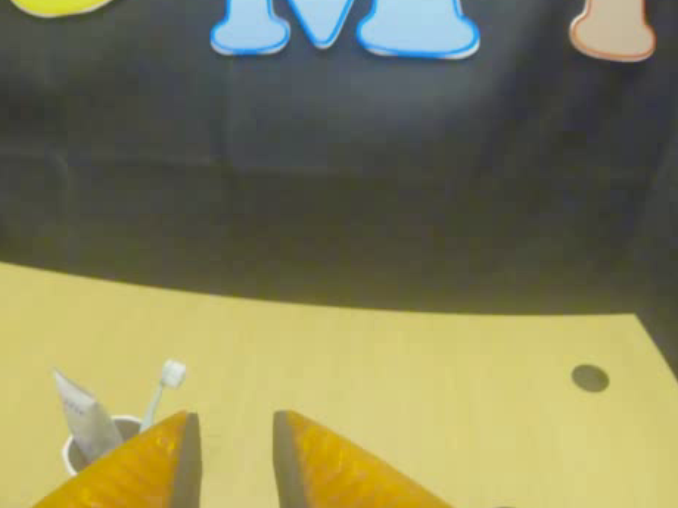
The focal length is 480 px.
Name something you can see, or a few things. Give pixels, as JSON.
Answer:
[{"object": "toothbrush", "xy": [170, 380]}, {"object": "cup", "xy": [80, 458]}]

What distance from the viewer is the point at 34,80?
1.955 ft

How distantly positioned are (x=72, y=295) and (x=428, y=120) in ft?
1.785

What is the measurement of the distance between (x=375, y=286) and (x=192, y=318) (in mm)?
278

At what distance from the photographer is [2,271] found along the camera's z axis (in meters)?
0.583

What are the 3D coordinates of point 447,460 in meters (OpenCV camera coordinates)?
(0.109, 0.215, 0.397)

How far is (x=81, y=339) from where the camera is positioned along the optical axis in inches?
19.26

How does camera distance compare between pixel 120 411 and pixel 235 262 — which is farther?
pixel 235 262

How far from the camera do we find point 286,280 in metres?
0.719

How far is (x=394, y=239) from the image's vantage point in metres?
0.670

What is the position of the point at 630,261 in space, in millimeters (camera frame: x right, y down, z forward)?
(475, 25, 663)

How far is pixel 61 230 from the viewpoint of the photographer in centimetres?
73.0

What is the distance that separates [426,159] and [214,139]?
29.7cm

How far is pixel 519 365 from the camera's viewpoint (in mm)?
529

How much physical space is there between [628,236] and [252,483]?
644 mm

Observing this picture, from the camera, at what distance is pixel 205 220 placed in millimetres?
691

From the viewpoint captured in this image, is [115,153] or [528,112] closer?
[528,112]
